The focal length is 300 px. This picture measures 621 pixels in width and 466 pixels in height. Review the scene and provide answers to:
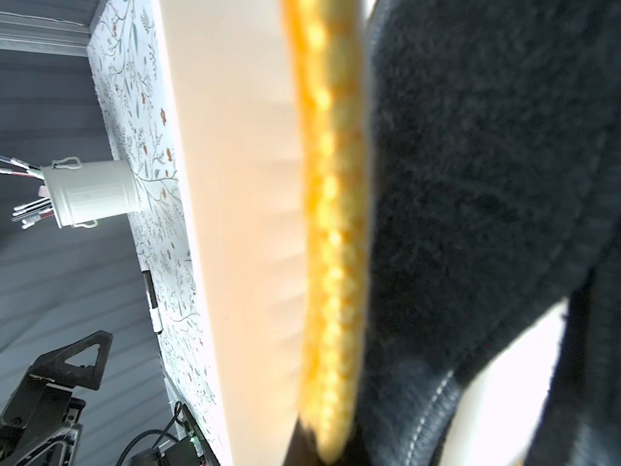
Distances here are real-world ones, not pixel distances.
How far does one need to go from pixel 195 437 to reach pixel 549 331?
73.2cm

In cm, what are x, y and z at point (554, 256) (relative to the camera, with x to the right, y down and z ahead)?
(5.4, 0.5, 6.1)

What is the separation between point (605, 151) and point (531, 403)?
0.272 ft

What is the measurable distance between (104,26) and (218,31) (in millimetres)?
474

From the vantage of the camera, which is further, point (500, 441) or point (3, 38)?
point (3, 38)

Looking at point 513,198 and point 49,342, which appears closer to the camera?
point 513,198

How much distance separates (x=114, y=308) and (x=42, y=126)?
41.0 centimetres

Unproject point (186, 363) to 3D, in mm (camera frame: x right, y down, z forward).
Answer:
(-230, 229, 578)

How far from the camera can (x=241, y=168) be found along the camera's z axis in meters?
0.121

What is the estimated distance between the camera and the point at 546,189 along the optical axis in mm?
60

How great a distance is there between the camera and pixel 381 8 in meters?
0.086

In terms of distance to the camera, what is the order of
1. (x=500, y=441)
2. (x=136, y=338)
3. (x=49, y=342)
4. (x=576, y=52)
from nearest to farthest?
(x=576, y=52)
(x=500, y=441)
(x=49, y=342)
(x=136, y=338)

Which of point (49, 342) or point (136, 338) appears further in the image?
point (136, 338)

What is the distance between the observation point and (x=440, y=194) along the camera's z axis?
80 millimetres

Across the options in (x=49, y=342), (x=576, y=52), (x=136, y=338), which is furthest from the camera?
(x=136, y=338)

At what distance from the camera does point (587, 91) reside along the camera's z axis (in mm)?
52

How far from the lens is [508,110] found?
63mm

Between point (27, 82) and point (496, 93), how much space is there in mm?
848

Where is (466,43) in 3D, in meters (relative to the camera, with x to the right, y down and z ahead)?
(0.038, -0.043, 0.068)

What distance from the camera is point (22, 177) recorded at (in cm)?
63.7

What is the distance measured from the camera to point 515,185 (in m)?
0.065

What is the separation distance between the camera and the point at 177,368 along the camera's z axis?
66.0cm

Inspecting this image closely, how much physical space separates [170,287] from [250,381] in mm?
430
